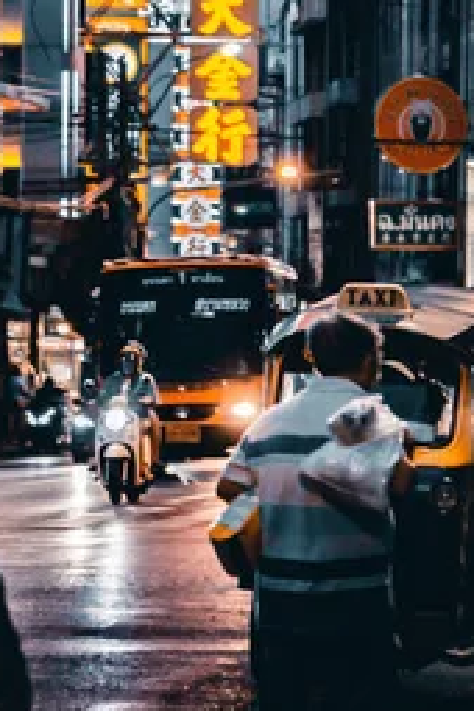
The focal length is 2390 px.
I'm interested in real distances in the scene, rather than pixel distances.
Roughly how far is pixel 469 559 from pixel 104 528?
527 inches

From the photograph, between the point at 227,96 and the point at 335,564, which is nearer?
the point at 335,564

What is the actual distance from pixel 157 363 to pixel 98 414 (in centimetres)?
1001

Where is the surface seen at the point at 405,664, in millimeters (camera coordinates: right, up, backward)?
(850, -1555, -12211)

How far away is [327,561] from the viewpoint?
8.29 meters

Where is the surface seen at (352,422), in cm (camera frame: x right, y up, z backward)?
(40, -23, -830)

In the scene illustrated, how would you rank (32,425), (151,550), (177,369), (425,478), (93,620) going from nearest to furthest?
(425,478) < (93,620) < (151,550) < (177,369) < (32,425)

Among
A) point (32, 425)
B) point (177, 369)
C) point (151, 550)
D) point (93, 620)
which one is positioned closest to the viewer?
point (93, 620)

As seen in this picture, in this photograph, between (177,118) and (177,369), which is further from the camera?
(177,118)

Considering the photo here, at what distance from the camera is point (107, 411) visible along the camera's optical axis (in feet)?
99.9

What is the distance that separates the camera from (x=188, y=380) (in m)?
40.4

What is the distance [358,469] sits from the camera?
27.2 ft

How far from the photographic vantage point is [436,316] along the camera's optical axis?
45.9 ft

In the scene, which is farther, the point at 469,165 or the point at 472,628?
the point at 469,165

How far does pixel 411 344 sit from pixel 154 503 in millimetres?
18215

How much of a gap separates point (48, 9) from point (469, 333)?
186 ft

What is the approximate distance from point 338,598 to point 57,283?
59696 mm

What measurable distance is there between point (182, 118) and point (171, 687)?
168ft

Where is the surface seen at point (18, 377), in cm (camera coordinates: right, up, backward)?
(-557, -56, -6118)

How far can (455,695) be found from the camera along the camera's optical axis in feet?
45.4

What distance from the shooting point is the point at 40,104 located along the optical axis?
65.4 metres

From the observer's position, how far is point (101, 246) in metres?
66.3

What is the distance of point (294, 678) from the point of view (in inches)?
326
